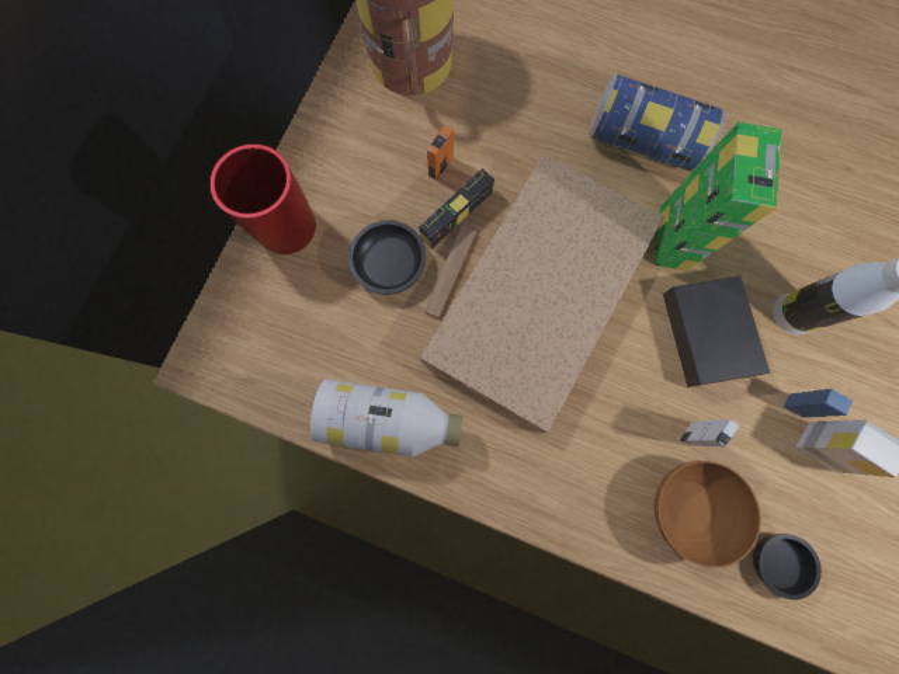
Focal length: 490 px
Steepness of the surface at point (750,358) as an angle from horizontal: 0 deg
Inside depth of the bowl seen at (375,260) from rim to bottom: 16 mm
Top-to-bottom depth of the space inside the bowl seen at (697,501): 34 mm
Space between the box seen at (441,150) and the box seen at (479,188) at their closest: 36 mm
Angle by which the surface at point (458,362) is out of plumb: 90 deg
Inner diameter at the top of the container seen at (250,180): 65 mm
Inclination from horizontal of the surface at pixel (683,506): 0 deg
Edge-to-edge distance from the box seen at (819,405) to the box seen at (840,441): 7 mm
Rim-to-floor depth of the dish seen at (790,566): 13 mm
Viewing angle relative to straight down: 12 deg
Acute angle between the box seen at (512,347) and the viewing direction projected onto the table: 30 deg
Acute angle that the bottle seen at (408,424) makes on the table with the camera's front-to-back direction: 82 deg
